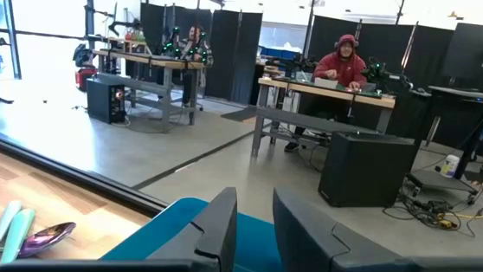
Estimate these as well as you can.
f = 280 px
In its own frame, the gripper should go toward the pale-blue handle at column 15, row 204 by 30.3 centimetres to the left and 13.7 centimetres down.
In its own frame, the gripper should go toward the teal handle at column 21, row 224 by 26.5 centimetres to the left and 13.8 centimetres down.
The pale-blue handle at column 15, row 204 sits 37.2 centimetres from the camera.
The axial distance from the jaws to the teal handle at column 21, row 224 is 18.6 centimetres.
